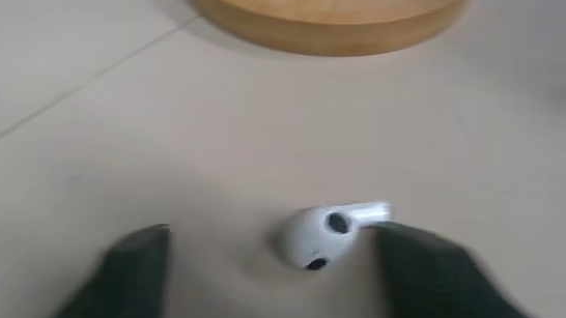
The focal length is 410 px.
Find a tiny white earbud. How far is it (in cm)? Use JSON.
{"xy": [326, 235], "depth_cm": 9.4}
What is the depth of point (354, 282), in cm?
9.9
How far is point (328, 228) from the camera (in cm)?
9.5
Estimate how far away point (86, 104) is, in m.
0.150
